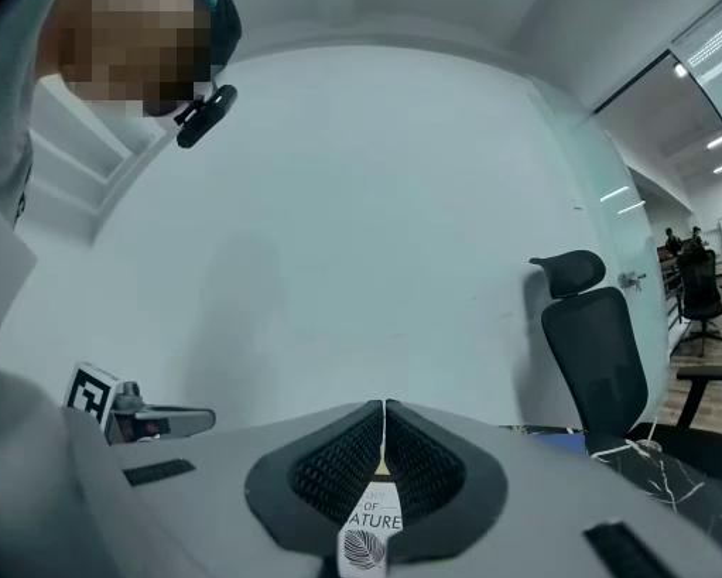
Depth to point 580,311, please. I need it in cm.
Point 580,311 sits about 45.9 cm away.
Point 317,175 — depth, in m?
The depth is 0.679 m.
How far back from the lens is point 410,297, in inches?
24.7 in.
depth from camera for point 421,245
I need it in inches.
Its depth is about 25.7 in.
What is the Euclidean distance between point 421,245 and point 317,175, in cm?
Approximately 42.1 cm.
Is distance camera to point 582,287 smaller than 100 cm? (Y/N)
Y
